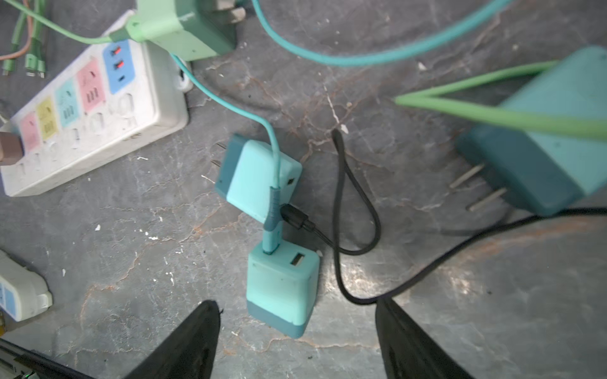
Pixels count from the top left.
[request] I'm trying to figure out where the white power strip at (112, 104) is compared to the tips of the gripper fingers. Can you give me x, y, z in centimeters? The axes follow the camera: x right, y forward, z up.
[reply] [-14.5, 7.4, 11.2]
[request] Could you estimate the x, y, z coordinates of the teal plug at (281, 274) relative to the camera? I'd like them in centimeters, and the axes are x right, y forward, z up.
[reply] [-0.8, 11.7, -4.5]
